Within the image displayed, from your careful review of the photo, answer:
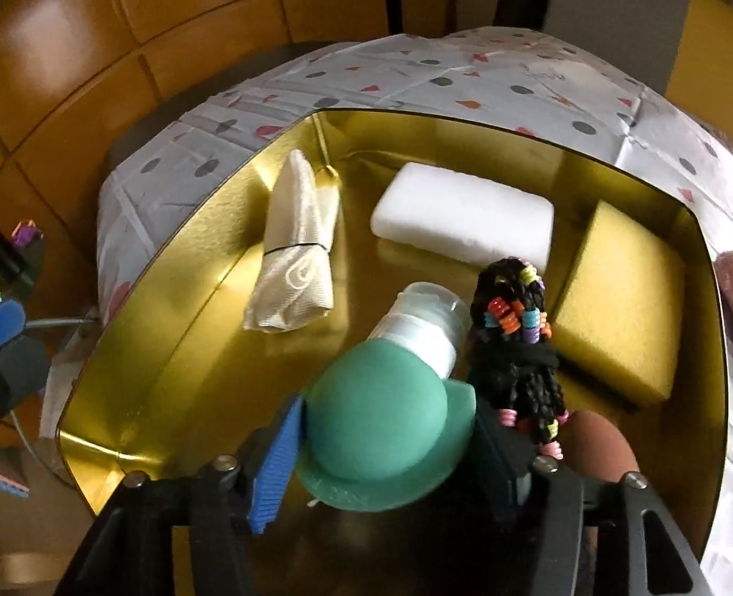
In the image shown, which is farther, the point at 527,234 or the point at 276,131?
the point at 276,131

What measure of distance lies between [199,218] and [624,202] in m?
0.26

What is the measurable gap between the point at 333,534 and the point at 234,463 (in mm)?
77

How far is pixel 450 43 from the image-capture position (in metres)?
0.46

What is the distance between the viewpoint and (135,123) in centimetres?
54.2

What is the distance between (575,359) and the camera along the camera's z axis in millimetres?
122

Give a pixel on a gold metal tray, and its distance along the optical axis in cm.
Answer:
[183, 324], 18.0 cm

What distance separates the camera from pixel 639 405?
0.360ft

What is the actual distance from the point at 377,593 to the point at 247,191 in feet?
0.77

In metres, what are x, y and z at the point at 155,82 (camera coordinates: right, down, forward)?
(-0.510, -0.519, 0.533)

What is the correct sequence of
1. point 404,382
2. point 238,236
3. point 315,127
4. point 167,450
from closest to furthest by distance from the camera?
1. point 404,382
2. point 167,450
3. point 238,236
4. point 315,127

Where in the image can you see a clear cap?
(434,303)

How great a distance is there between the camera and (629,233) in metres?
0.14

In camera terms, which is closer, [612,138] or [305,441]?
[305,441]

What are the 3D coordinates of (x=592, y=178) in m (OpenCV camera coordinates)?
(0.137, -0.075, 0.156)

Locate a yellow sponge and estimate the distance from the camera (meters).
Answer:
(619, 303), 0.118 meters

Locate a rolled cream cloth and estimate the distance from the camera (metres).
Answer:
[294, 255], 0.168 metres

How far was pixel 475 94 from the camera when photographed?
30.5 cm

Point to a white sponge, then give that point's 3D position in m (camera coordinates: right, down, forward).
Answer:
(465, 218), at (0.052, -0.043, 0.166)

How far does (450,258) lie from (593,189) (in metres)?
0.10

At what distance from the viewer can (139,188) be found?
1.035 ft

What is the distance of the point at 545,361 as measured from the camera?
0.10 metres
